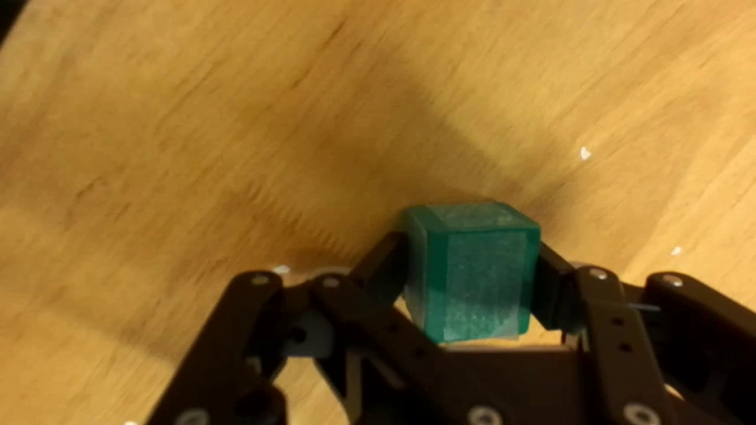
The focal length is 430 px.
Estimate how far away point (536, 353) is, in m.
0.095
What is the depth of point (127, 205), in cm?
13.5
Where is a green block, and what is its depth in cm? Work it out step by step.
Location: (473, 239)
Opposite edges: (410, 272), (534, 272)
Apparent size = 534 - 410 = 124 px
Real size ≈ 4.0 cm
Distance from the camera = focal length × real size / apparent size = 430 × 4.0 / 124 = 13.9 cm
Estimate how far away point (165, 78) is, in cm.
12.6
